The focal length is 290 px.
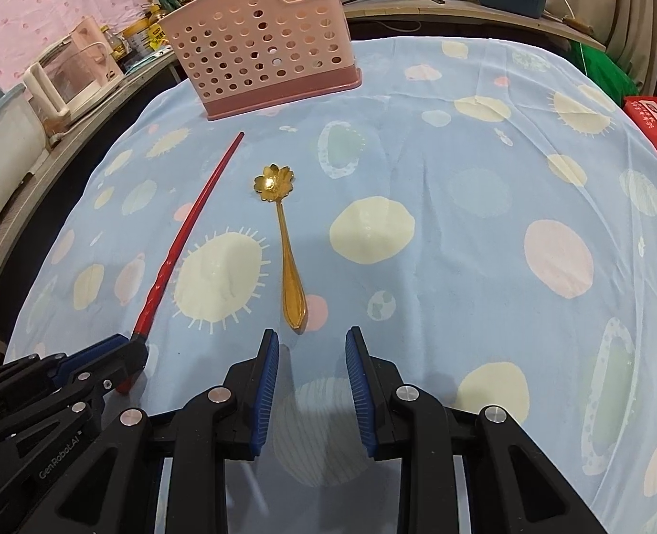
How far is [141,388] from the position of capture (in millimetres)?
134

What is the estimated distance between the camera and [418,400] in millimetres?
72

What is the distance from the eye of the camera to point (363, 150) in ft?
0.65

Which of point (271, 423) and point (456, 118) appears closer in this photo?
point (271, 423)

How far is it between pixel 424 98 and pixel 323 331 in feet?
0.72

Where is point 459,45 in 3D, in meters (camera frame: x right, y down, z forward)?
(0.170, -0.278, 0.269)

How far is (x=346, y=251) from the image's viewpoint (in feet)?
0.51

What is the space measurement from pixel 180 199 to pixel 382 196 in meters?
0.16

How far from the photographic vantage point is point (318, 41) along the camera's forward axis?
222 millimetres

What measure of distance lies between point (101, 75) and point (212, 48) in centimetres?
63.2

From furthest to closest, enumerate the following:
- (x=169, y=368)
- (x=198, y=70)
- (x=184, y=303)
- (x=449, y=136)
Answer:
(x=198, y=70) → (x=449, y=136) → (x=184, y=303) → (x=169, y=368)

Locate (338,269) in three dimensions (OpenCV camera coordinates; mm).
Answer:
(5, 1, 150)

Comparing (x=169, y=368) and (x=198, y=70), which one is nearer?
(x=169, y=368)

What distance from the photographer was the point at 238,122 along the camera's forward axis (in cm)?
27.2

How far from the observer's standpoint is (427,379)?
111mm

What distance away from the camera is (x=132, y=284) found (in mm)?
181

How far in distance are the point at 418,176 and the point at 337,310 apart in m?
0.10

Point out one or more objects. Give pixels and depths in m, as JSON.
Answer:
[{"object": "gold spoon", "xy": [288, 250], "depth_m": 0.165}]
